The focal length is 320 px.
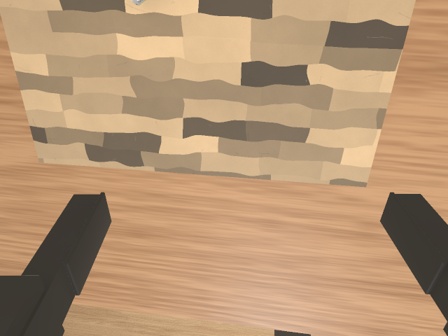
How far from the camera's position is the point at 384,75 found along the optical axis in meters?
0.28

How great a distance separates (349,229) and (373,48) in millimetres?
190

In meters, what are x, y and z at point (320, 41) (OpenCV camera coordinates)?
(0.082, -0.108, 0.269)

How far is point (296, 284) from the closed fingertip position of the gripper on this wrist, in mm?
313

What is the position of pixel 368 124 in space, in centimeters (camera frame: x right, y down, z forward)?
(13.5, -4.1, 29.6)

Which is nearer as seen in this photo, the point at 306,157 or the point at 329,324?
the point at 306,157

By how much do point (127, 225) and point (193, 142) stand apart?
141 millimetres

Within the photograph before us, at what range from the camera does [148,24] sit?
10.92 inches

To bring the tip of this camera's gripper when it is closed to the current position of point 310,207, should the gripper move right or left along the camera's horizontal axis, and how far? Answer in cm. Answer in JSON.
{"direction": "right", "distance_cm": 8.5}

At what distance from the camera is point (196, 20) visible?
0.892 feet

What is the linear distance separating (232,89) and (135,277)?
280 millimetres

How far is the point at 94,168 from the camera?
1.152 feet

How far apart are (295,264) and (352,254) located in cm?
6.6

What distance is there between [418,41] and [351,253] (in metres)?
0.23

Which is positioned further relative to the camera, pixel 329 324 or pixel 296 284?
pixel 329 324

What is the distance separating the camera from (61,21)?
284 millimetres

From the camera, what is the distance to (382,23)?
258 mm

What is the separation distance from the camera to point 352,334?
425 mm

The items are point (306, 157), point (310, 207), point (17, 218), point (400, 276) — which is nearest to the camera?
point (306, 157)

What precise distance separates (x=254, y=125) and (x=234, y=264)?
18.3 centimetres

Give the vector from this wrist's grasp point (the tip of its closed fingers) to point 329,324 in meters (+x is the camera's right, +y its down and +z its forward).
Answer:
(0.131, 0.193, 0.297)

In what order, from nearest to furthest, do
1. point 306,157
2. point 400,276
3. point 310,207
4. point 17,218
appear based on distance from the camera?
1. point 306,157
2. point 310,207
3. point 400,276
4. point 17,218

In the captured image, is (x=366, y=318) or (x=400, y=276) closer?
(x=400, y=276)

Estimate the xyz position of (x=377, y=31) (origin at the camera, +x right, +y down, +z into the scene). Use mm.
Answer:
(127, -113, 261)

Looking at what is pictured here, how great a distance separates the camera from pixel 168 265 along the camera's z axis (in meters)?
0.41

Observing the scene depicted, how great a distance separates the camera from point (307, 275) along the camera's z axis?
0.39 m

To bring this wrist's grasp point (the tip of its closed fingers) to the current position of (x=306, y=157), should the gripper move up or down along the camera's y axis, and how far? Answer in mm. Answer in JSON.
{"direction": "up", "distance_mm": 26}
